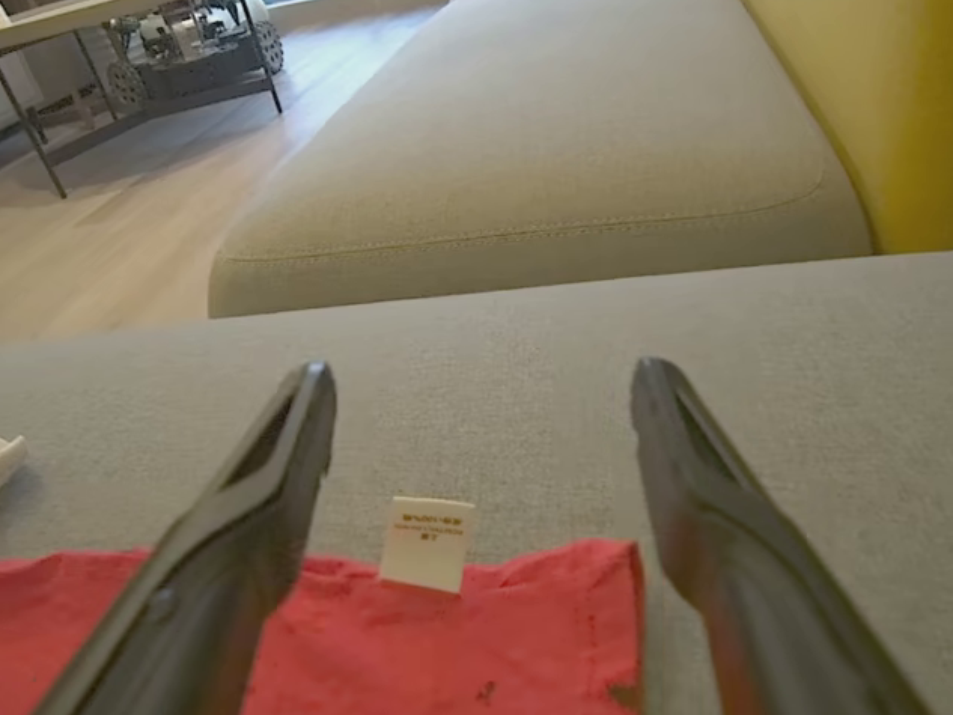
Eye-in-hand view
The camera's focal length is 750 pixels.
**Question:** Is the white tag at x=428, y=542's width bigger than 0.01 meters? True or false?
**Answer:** True

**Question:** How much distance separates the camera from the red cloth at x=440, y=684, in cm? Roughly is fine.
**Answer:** 21 centimeters

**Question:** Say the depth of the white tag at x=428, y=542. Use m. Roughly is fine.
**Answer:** 0.26 meters

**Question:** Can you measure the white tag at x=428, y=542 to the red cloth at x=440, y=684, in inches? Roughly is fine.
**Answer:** 2 inches

